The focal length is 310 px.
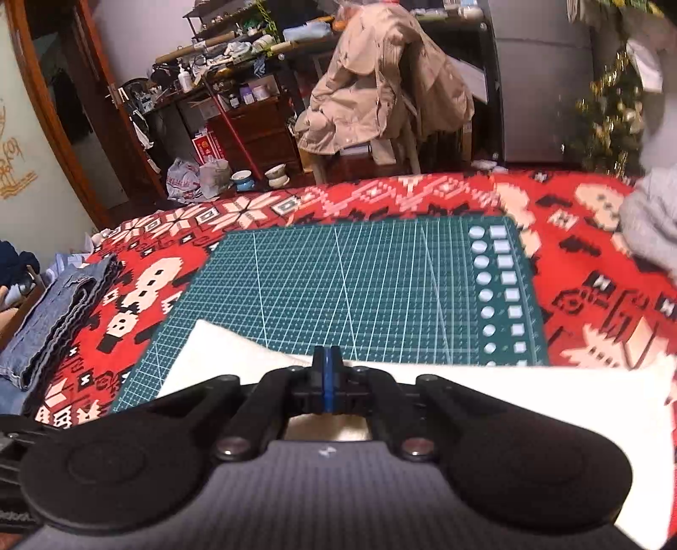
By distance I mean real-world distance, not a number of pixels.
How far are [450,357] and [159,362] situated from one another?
0.215 metres

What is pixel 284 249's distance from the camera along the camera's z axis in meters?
0.294

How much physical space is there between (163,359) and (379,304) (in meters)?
0.175

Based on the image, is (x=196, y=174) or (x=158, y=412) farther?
(x=196, y=174)

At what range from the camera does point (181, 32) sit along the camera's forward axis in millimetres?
1478

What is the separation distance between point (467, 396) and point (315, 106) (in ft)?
3.583

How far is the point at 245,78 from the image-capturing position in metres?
1.453

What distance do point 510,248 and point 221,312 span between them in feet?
0.778

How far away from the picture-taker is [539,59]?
83.5cm

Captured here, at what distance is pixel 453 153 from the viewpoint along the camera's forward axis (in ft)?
4.406

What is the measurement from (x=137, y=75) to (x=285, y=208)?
2451 millimetres

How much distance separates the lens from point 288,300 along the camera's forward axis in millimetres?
240

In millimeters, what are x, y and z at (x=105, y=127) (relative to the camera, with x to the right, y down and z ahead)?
(-1940, -1333, 2022)

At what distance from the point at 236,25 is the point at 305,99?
0.784 m

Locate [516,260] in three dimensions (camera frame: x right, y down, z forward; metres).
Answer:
(0.142, -0.013, 0.204)

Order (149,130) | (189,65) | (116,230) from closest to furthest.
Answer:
(116,230)
(189,65)
(149,130)

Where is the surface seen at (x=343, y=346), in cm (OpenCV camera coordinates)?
(1.1, 4.2, 19.4)

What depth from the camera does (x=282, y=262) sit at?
0.919ft

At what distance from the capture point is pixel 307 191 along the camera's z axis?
0.380 metres

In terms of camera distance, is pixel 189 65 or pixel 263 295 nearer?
pixel 263 295

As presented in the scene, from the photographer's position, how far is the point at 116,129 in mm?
1831

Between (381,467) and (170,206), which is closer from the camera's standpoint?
(381,467)

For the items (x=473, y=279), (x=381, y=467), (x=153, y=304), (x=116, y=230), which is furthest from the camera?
(x=116, y=230)
